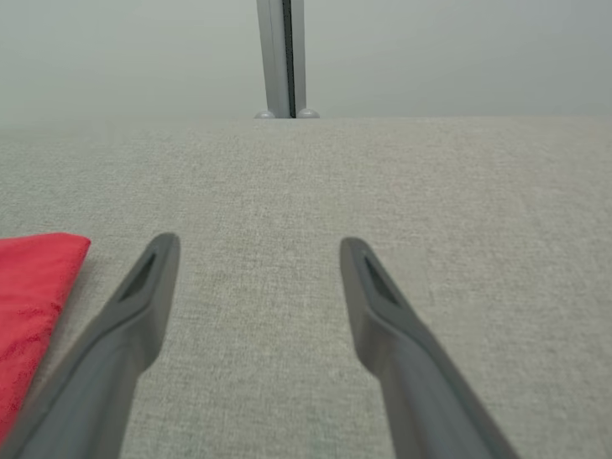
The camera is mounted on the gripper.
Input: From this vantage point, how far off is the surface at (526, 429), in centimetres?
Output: 15.1 cm.
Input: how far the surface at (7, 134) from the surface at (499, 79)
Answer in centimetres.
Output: 63.3 cm.
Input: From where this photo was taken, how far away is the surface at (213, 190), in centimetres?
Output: 27.1 cm.
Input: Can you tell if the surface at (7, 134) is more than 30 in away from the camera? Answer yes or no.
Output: No.
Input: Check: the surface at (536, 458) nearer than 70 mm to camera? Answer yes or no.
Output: No.
